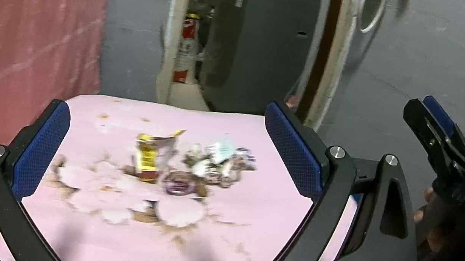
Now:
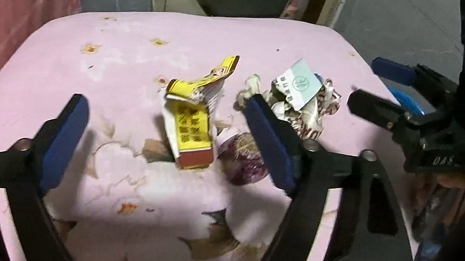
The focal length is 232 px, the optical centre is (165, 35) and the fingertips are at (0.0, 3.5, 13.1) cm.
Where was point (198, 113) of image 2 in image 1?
[150, 150]
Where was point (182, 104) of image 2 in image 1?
[143, 145]
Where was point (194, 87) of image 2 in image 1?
[151, 137]
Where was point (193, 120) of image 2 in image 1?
[147, 154]
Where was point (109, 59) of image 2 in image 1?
[113, 124]
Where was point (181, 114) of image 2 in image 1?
[143, 151]
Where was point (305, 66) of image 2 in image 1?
[229, 141]
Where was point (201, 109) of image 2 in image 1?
[152, 149]
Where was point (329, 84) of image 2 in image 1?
[239, 151]
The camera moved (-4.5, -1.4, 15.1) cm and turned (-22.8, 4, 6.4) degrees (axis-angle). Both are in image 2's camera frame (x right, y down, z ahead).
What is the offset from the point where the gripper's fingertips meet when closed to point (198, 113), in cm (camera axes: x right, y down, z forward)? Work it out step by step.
In image 1: (150, 150)
Lens distortion: too large to triangulate
Depth by eye ~ 13.0 cm
Right of the camera ~ 1.9 cm
Down from the camera ~ 4.6 cm
Offset = (right, down, depth) - fingertips = (1.9, 4.6, 13.0) - (0.0, 3.5, 13.1) = (1.9, 1.1, -0.1) cm
Between the fingers? maybe
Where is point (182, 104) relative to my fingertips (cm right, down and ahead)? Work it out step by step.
In image 1: (143, 145)
Lens distortion: too large to triangulate
Depth by eye ~ 13.4 cm
Right of the camera = (x - centre x) * depth / focal length = (182 - 165) * 13.4 / 232 = 1.0 cm
Down from the camera = (y - centre y) * depth / focal length = (104 - 35) * 13.4 / 232 = 4.0 cm
Offset = (right, down, depth) - fingertips = (1.0, 4.0, 13.4) - (0.0, 3.5, 13.1) = (1.0, 0.5, 0.3) cm
Between the fingers? yes
